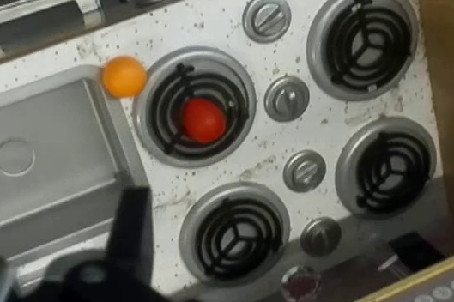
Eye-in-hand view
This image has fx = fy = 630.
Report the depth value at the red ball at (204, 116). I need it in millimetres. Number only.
628

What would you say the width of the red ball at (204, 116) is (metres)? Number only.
0.043

